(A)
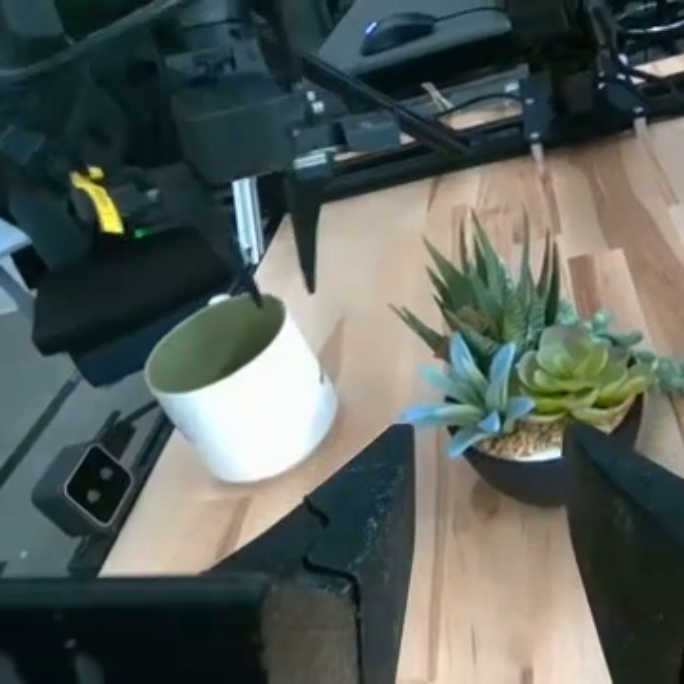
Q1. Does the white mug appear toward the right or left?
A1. left

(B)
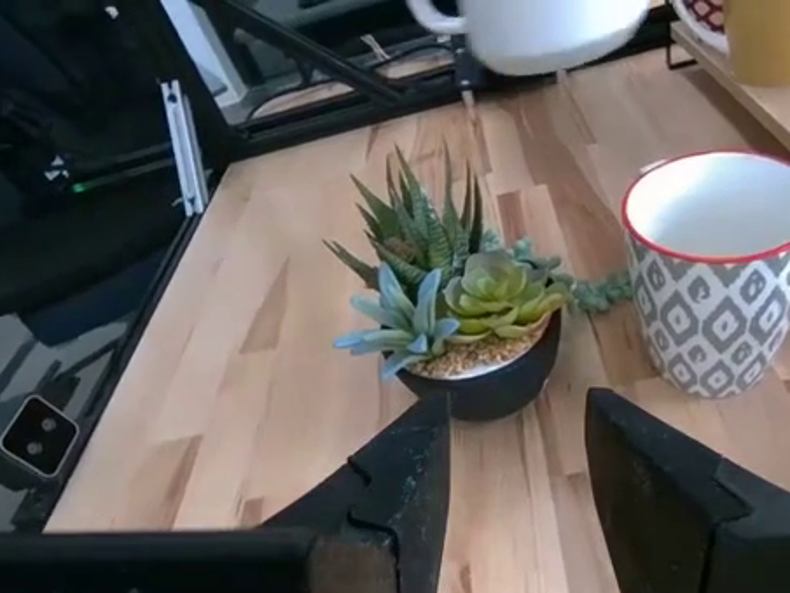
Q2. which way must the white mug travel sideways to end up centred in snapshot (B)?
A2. left

